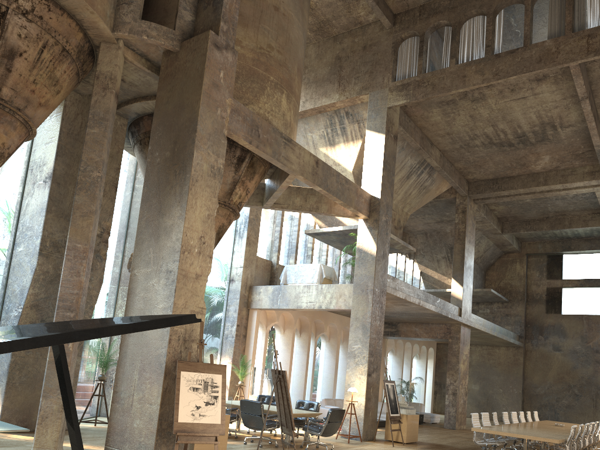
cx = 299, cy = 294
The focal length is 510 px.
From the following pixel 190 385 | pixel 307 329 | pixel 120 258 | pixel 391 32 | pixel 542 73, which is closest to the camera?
pixel 190 385

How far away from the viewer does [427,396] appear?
27567 millimetres

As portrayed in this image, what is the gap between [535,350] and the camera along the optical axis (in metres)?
26.2

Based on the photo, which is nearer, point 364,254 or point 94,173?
point 94,173

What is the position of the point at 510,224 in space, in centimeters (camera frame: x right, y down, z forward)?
(983, -326, 2402)

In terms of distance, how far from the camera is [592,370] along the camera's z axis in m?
24.6

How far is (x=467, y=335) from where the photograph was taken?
19.6 m

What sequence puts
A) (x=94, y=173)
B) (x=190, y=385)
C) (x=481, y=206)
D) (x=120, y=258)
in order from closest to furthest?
1. (x=190, y=385)
2. (x=94, y=173)
3. (x=481, y=206)
4. (x=120, y=258)

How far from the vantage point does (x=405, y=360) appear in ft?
83.6

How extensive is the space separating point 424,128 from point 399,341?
1141 centimetres

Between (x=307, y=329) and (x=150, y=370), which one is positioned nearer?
(x=150, y=370)

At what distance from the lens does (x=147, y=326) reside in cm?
70

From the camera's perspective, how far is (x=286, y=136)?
10.7m

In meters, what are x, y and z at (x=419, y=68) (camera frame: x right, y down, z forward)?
(3.13, -5.93, 13.52)

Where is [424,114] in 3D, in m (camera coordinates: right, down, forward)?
(3.68, -5.32, 15.20)

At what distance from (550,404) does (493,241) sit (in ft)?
27.9

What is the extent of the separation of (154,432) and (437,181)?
15.4 m

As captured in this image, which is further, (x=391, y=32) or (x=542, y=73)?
(x=391, y=32)

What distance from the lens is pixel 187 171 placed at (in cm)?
746

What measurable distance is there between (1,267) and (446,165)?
37.0m

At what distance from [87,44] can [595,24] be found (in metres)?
10.7

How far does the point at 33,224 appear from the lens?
9.46m

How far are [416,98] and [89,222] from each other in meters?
9.33
